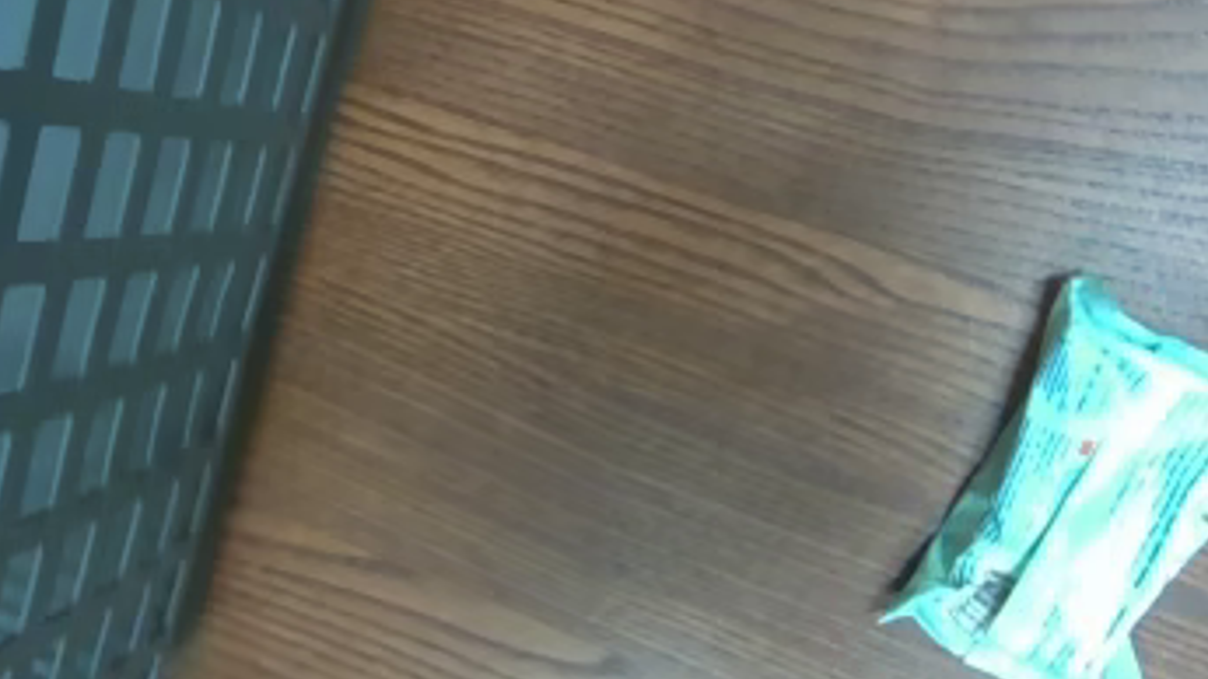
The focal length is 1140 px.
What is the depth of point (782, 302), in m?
0.38
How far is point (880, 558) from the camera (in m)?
0.38
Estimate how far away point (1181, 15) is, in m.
0.34
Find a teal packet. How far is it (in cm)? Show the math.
Location: (1146, 435)
Endpoints: (991, 445), (1192, 551)
Span in pixels = sqrt((1192 - 991)**2 + (551 - 445)**2) = 227 px
Actual span ~ 6.5 cm
Distance from the camera = focal length * actual span / span in pixels = 1140 * 6.5 / 227 = 32.6 cm
